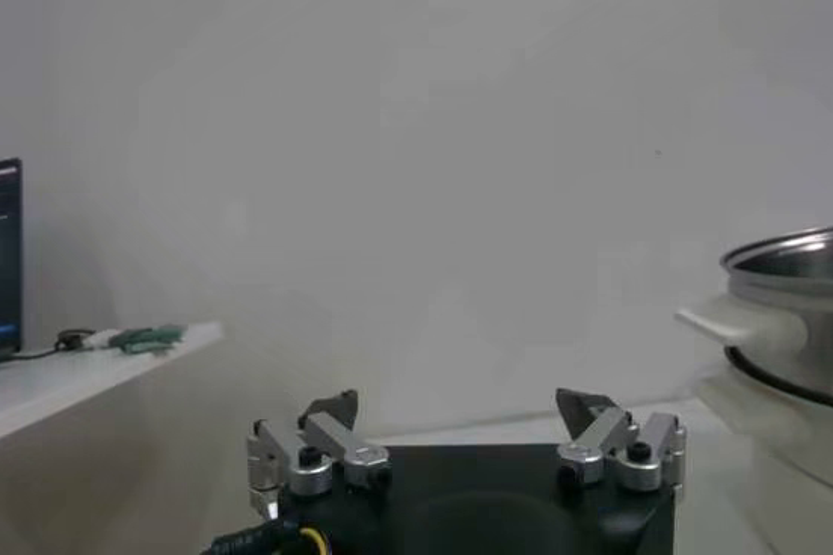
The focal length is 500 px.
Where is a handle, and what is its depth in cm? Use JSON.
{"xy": [741, 325], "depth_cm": 31.2}
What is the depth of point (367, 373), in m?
0.724
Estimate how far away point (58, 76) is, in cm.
71.9
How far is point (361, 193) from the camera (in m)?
0.682
